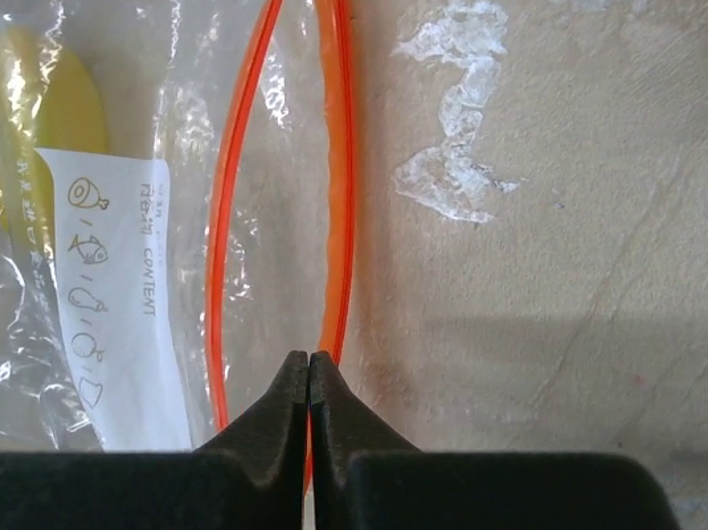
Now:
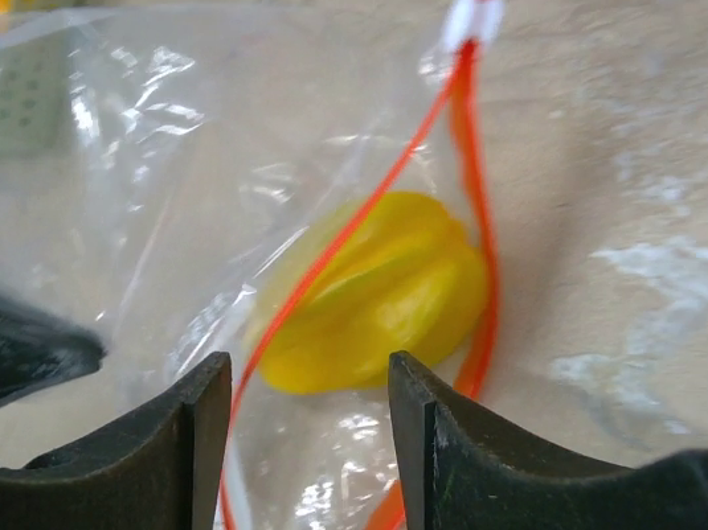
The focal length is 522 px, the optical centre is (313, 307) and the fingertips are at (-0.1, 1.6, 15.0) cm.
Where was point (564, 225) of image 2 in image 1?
[359, 37]
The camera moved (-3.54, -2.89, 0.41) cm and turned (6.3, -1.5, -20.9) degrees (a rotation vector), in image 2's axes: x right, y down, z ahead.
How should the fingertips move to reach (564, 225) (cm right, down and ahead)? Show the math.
Match in image 1: (359, 37)
Lens distortion: small
Without the rotation = (359, 37) rotated by (-6.3, 1.5, 20.9) degrees = (450, 138)
Shift in x = 450 - 564 = -114 px
Pixels from centre = 450 - 313 = 137 px
Depth = (focal length × move right - pixels from centre × move ahead) / shift = (522 × (-3.54) - 137 × 0.41) / (-114) = (-1847.88 - 56.17) / (-114) = -1904.05 / (-114) = 16.7 cm
Right of the camera = (x - centre x) × depth / focal length = (564 - 313) × 16.7 / 522 = 8.0 cm
Down from the camera = (y - centre y) × depth / focal length = (225 - 307) × 16.7 / 522 = -2.6 cm
From the fingertips = (right, down, depth) - fingertips = (8.0, -2.6, 16.7) - (-0.1, 1.6, 15.0) = (8.1, -4.2, 1.7) cm
Is that point where the fingertips would close? no
